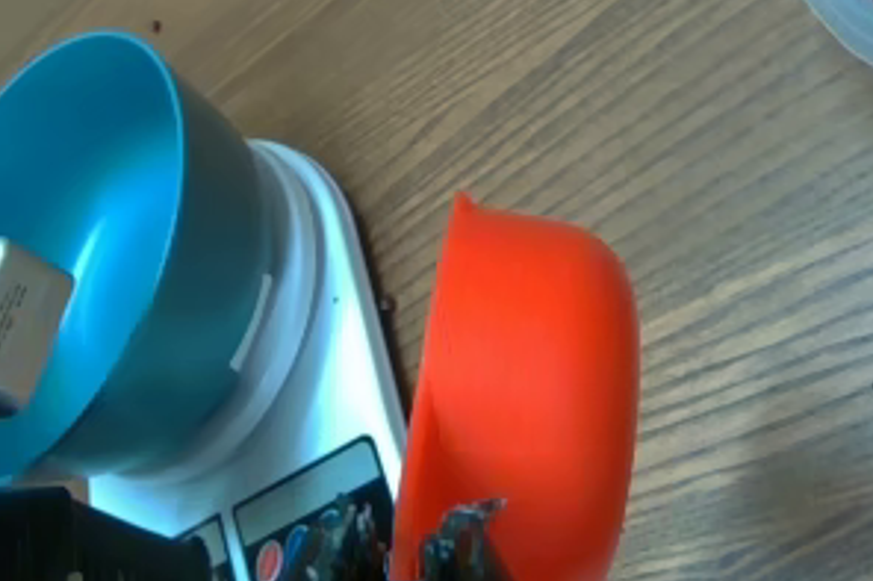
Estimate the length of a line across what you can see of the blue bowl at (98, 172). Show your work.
True size ≈ 15.9 cm
Opposite edges: (75, 41), (107, 470)
Size in the image = √((107 − 75)² + (470 − 41)²) = 430 px
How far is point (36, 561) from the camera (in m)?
0.22
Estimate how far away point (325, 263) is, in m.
0.36
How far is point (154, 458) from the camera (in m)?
0.33
